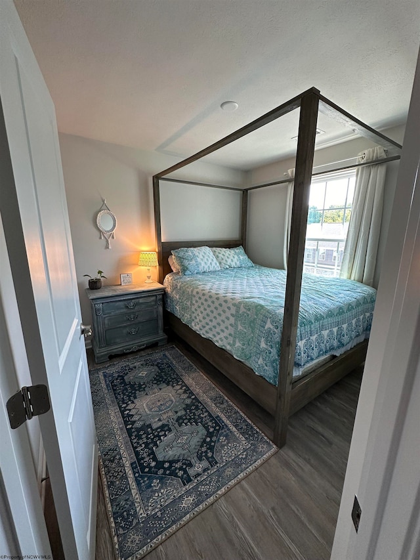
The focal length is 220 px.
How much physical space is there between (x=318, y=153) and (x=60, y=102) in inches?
120

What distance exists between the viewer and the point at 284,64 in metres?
1.52

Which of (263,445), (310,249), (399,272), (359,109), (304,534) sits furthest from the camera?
(310,249)

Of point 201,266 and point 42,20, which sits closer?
point 42,20

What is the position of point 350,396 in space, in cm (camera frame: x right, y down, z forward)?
(125, 104, 198)

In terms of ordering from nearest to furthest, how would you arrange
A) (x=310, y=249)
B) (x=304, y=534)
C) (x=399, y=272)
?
(x=399, y=272) → (x=304, y=534) → (x=310, y=249)

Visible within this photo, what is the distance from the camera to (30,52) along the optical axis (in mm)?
763

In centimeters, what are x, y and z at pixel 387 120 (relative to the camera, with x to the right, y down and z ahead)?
(181, -162, 227)

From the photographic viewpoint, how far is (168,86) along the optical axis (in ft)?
5.66

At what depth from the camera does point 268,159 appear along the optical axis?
3.46 m

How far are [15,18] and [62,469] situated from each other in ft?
4.24

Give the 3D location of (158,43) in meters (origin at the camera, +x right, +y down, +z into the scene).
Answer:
(-0.31, -1.43, 1.35)

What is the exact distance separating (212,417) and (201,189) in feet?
10.3

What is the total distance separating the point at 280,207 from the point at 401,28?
234 cm

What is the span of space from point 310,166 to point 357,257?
202cm

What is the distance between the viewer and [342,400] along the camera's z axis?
193cm

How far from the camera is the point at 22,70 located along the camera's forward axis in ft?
2.15

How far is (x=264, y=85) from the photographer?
1.73 meters

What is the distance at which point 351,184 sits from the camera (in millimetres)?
2934

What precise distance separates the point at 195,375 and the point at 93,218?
87.8 inches

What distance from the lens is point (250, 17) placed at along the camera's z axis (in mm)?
1193

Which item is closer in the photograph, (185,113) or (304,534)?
(304,534)

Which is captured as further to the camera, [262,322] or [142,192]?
[142,192]
